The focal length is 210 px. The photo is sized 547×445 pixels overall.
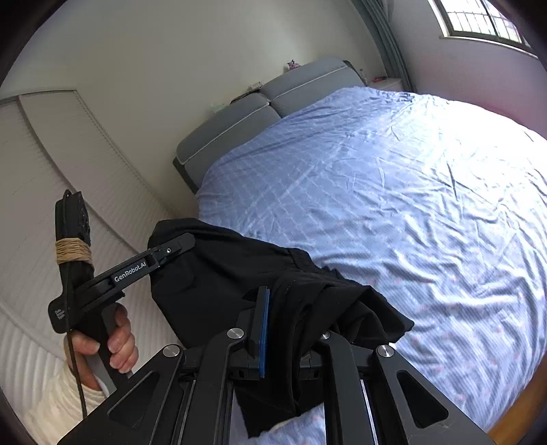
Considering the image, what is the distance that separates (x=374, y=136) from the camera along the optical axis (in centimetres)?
78.4

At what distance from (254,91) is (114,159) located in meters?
1.338

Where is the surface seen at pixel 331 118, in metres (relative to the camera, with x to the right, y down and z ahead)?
(0.339, -0.716, 1.122)

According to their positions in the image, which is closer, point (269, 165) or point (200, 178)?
point (269, 165)

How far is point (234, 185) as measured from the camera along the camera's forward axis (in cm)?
113.7

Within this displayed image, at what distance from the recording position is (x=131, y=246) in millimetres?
1117

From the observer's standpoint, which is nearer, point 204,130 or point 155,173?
point 204,130

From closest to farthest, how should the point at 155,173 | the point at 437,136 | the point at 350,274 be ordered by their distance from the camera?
the point at 350,274
the point at 437,136
the point at 155,173

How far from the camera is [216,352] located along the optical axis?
6.4cm

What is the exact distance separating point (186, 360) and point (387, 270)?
1.469 ft

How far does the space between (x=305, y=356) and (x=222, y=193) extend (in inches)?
46.42

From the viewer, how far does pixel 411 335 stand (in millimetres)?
303

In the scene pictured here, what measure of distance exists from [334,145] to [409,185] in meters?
0.473

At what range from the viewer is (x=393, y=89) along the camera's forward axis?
1507 millimetres

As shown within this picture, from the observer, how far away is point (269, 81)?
144.1cm

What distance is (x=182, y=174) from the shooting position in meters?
1.547

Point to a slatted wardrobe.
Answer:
(68, 164)

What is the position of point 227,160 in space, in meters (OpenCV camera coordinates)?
(-0.334, -0.509, 1.347)
